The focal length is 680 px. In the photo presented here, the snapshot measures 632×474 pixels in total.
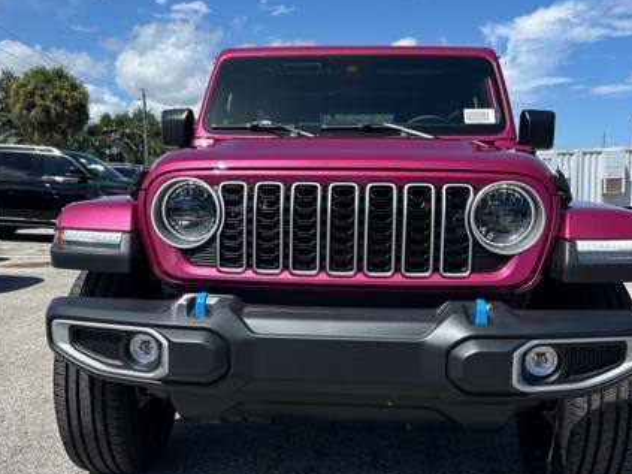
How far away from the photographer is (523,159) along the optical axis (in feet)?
7.82

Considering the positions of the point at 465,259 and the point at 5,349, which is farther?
the point at 5,349

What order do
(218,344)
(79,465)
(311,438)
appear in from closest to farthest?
1. (218,344)
2. (79,465)
3. (311,438)

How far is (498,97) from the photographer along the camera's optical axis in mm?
3512

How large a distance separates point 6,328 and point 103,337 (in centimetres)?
394

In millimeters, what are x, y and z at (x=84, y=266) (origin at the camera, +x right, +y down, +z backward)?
(-806, 104, -2356)

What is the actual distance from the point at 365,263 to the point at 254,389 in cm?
56

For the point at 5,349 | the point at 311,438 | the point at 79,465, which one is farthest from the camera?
the point at 5,349

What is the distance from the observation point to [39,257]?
11.0 meters

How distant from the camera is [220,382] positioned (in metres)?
2.11

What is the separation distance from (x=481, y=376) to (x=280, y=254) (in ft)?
2.55

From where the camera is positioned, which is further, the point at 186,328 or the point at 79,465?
the point at 79,465

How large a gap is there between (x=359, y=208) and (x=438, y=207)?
26 cm

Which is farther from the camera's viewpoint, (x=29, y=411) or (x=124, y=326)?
(x=29, y=411)

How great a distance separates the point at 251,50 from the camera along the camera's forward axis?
3.74 m

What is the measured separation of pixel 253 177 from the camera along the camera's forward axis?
232cm

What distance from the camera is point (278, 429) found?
136 inches

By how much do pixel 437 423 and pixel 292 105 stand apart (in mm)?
1894

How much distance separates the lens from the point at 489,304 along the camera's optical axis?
2.16m

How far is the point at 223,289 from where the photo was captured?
2386 mm

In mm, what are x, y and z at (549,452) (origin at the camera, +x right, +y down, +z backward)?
(943, 870, -2723)

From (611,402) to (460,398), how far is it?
68 centimetres

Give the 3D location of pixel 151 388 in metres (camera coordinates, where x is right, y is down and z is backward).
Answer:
(-0.54, 0.49, -2.19)
